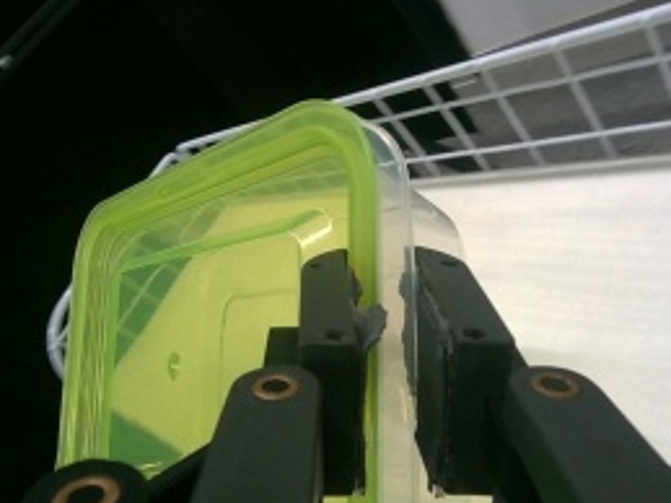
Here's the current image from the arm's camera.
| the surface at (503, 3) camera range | 1780 millimeters |
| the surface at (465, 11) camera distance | 1856 millimeters |
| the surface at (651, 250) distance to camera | 163 millimeters |
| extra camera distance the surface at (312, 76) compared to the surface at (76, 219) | 316 millimeters |
